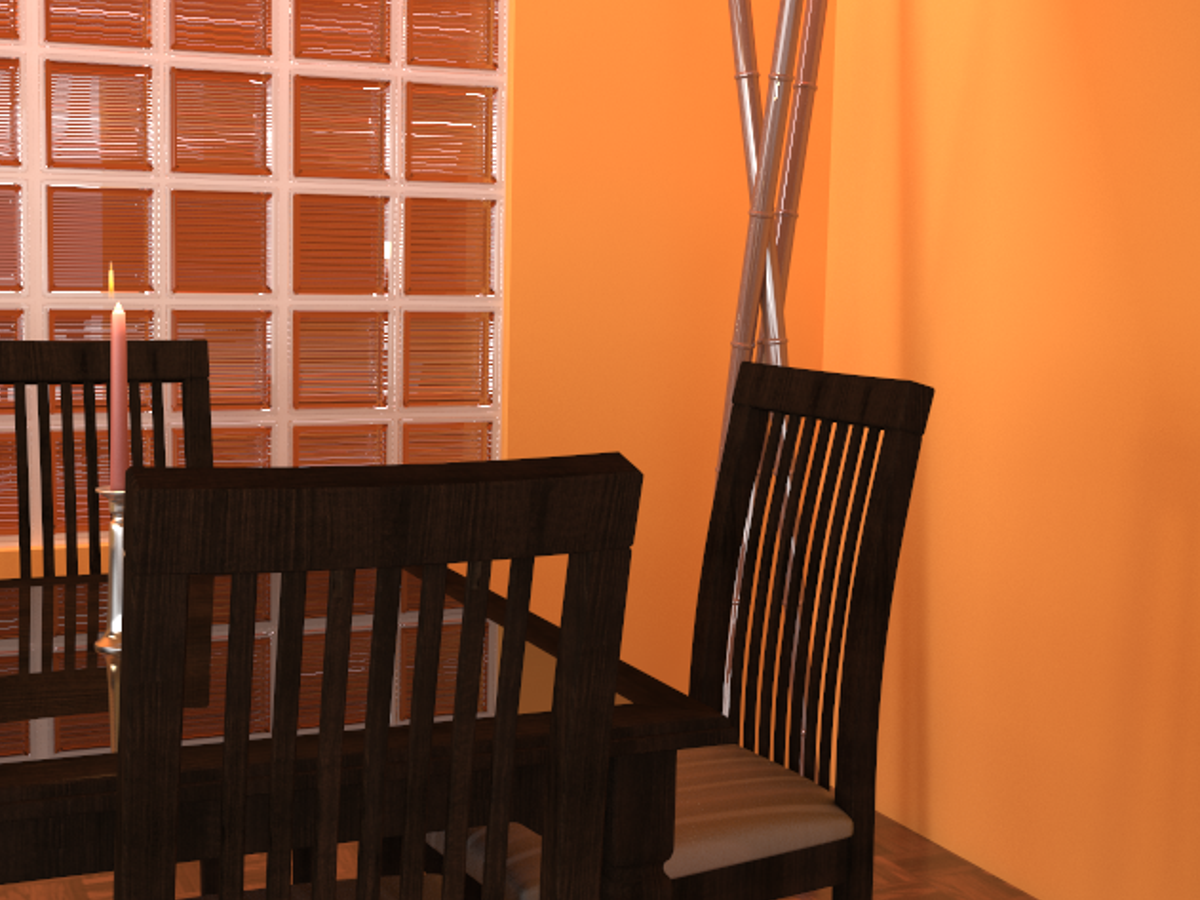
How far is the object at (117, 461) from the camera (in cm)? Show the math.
Endpoints: (124, 307), (109, 669)
Real size ≈ 30.1 cm
Size in the image = √((124 − 109)² + (669 − 307)²) = 362 px
Focal length ≈ 1690 px
Distance from the camera = focal length × real size ÷ size in the image = 1690 × 30.1 ÷ 362 = 140.5 cm
